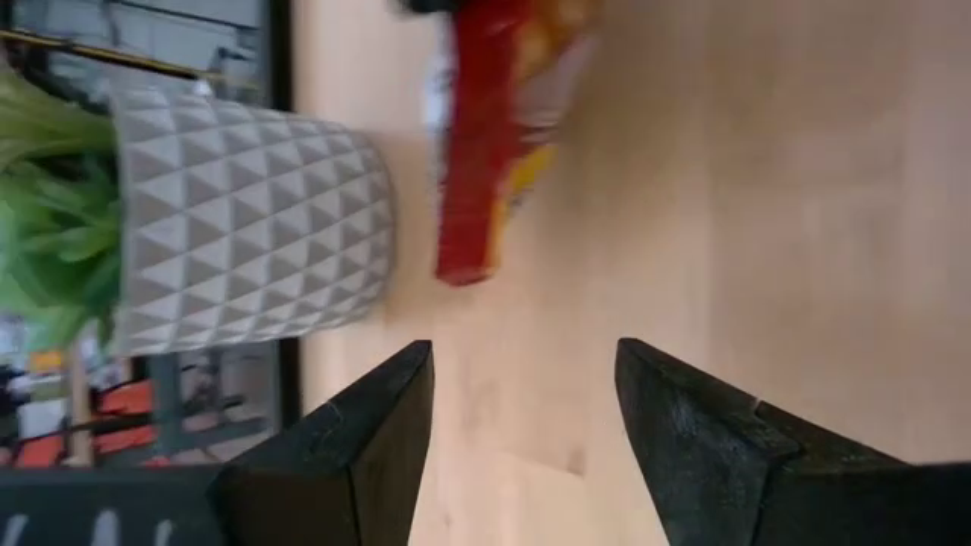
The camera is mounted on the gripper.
- How far sideways, vertically and forward or back is the white patterned pot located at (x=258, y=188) from the tool tip, in centimetres? Return JSON. Use signs: + is left and up and forward.
- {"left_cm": 11.4, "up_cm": 1.8, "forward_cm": 12.3}
